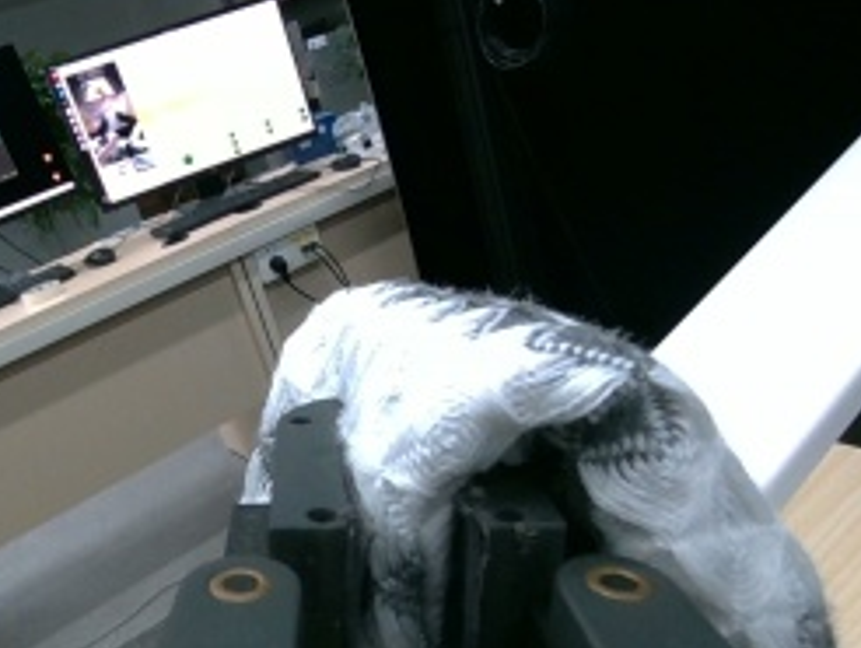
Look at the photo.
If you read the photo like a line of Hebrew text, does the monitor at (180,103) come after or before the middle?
After
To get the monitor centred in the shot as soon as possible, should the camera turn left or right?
Left
